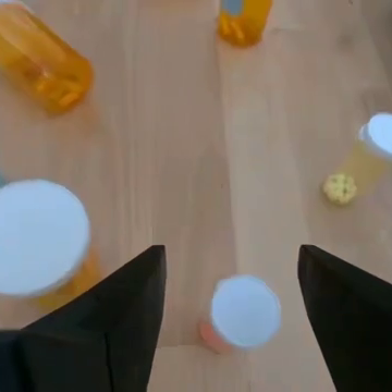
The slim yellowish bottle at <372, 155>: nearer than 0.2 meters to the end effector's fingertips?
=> Yes.
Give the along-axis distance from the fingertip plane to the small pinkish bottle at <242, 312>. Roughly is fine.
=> About 0.01 meters.
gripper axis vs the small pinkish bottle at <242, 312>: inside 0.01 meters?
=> No.
